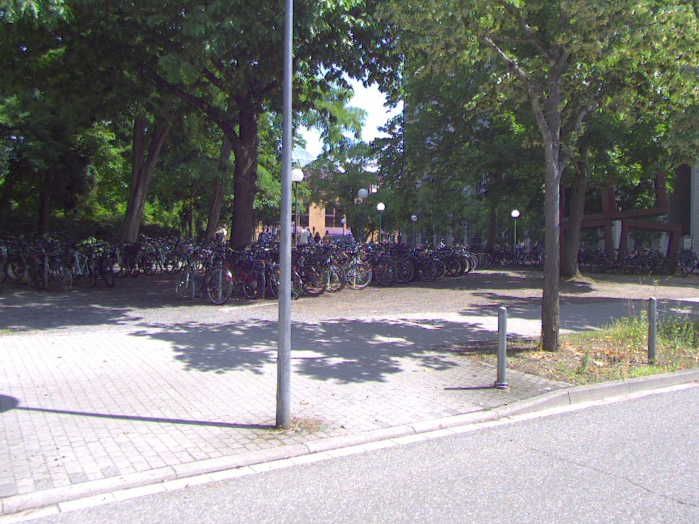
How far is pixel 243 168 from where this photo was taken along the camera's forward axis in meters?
16.2

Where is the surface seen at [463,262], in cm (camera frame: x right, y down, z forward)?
(440, 1, 2368)

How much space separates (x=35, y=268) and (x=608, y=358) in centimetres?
1162

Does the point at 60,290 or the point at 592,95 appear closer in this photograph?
the point at 592,95

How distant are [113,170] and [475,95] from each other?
3074 cm

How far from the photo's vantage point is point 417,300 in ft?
39.7

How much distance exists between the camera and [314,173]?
76.5 meters

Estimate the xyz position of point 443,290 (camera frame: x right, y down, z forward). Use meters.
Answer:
(2.17, 0.62, 14.16)

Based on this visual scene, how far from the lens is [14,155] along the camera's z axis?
22932 millimetres

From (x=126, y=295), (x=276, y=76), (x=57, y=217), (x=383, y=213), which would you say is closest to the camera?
(x=276, y=76)

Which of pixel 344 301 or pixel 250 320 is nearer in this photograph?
pixel 250 320

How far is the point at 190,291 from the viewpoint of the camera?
12.0 meters

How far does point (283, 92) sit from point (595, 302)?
10.5 m

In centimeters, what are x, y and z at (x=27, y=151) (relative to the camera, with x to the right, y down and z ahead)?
(-1155, -380, 2034)

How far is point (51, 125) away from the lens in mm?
24323

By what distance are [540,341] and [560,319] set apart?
9.68 ft

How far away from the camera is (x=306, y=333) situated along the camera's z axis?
8090mm

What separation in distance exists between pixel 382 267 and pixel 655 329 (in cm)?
803

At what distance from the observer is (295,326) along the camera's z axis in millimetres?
8549

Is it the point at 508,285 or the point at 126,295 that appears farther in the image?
the point at 508,285

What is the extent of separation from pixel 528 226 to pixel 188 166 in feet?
102

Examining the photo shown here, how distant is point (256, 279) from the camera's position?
13360 millimetres

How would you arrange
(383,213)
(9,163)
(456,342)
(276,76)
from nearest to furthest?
(276,76) → (456,342) → (9,163) → (383,213)
